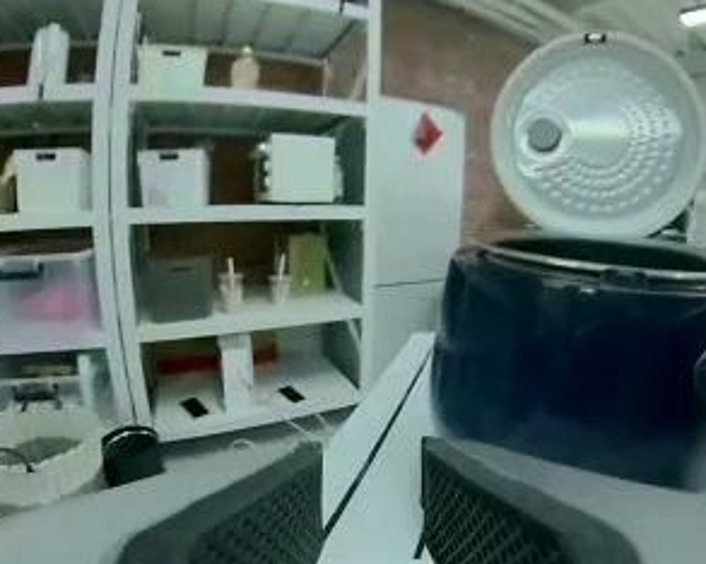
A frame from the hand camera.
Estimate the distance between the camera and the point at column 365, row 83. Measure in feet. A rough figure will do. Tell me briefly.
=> Around 4 ft.
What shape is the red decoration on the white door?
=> It is shaped like a diamond.
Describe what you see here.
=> A gripper points toward a dark blue rice cooker with its lid open on a white surface, with white metal shelves of boxes and cups and a refrigerator by a brick wall behind it.
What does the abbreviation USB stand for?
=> Universal Serial Bus
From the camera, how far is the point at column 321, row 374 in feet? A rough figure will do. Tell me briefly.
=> Roughly 6 ft.
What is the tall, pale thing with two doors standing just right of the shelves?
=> A refrigerator
